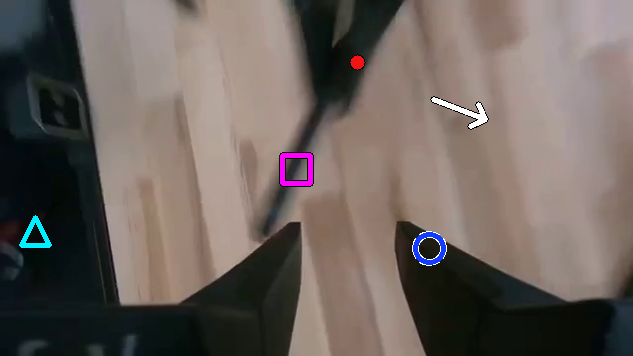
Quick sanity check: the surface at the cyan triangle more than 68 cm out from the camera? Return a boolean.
false
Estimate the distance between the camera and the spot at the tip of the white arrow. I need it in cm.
~27.0 cm
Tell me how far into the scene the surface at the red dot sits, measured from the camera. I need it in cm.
~27.6 cm
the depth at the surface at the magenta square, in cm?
~27.7 cm
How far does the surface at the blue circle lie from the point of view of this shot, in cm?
~8.2 cm
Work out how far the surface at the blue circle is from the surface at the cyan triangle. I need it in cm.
~35.8 cm
